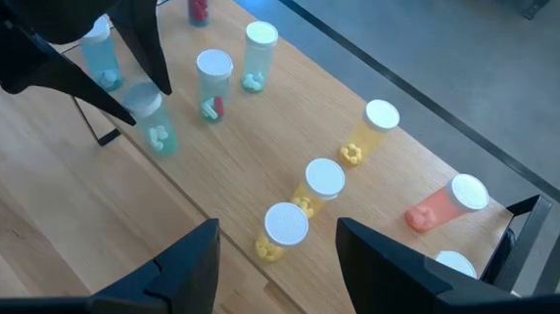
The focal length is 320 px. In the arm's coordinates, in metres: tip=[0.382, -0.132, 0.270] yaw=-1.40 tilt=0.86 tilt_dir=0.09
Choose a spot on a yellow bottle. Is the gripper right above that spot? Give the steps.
Yellow bottle: pixel (282, 235)
Going straight down, the gripper lands at: (239, 311)
Offset right in the picture ≈ 0.013 m
Offset up in the picture ≈ 0.022 m
Picture right, in the arm's axes = (cos(yaw), sin(yaw)) = (cos(-1.40), sin(-1.40)) = (0.170, -0.985)
Picture up, in the arm's axes = (-sin(yaw), cos(yaw)) = (0.985, 0.170)
Move = offset right · picture right + offset up · picture up = 0.013 · (0.170, -0.985) + 0.022 · (0.985, 0.170) = (0.024, -0.009) m
Target = tip + move = (0.382, -0.132) + (0.024, -0.009) = (0.406, -0.141) m
Length of the move = √(0.024² + (-0.009)²) = 0.026 m
Lined up (within 0.02 m)? 0.026 ≥ 0.02, so no
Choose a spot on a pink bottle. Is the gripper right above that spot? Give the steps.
Pink bottle: pixel (460, 199)
Going straight down, the gripper lands at: (239, 311)
Offset right in the picture ≈ 0.136 m
Offset up in the picture ≈ 0.051 m
Picture right, in the arm's axes = (cos(yaw), sin(yaw)) = (cos(-1.40), sin(-1.40)) = (0.170, -0.985)
Picture up, in the arm's axes = (-sin(yaw), cos(yaw)) = (0.985, 0.170)
Move = offset right · picture right + offset up · picture up = 0.136 · (0.170, -0.985) + 0.051 · (0.985, 0.170) = (0.073, -0.125) m
Target = tip + move = (0.382, -0.132) + (0.073, -0.125) = (0.455, -0.257) m
Length of the move = √(0.073² + (-0.125)²) = 0.145 m
Lined up (within 0.02 m)? 0.145 ≥ 0.02, so no
